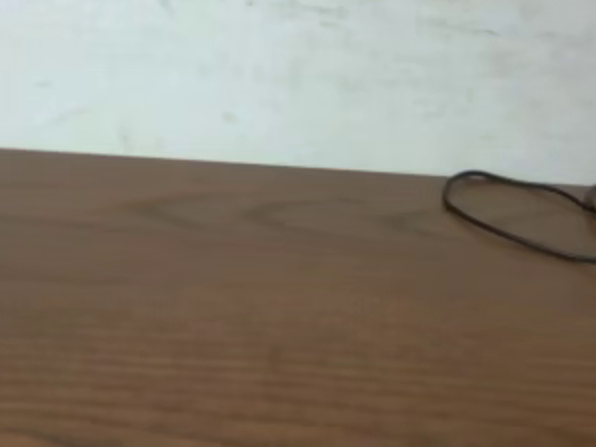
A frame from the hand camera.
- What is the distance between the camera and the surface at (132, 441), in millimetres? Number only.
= 316
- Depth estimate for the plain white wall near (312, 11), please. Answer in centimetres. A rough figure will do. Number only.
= 57
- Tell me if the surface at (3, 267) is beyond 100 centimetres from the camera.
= no
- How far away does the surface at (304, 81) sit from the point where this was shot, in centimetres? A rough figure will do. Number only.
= 60
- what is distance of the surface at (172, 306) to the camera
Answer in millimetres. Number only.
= 418
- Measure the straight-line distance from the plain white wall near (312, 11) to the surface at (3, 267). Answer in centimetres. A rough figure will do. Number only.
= 32
